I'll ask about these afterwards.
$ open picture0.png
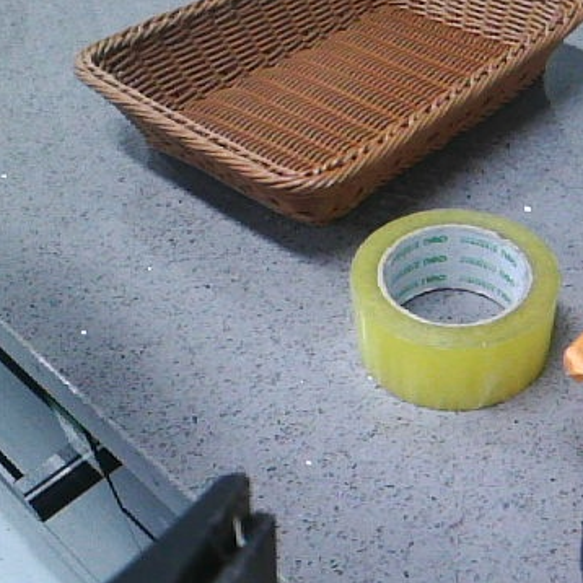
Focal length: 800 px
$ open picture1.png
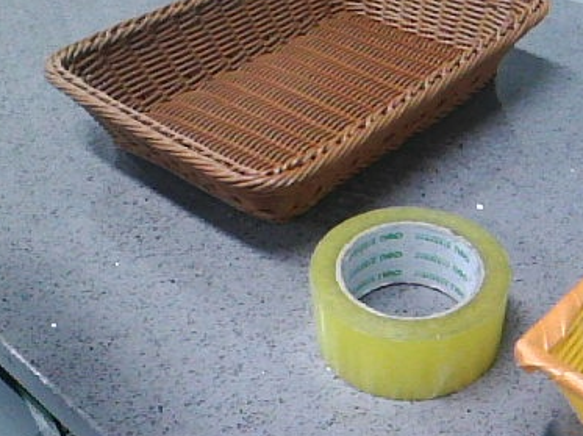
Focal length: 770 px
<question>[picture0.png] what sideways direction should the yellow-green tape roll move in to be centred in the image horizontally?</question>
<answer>Left</answer>
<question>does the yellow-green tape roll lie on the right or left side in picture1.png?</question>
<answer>Right</answer>
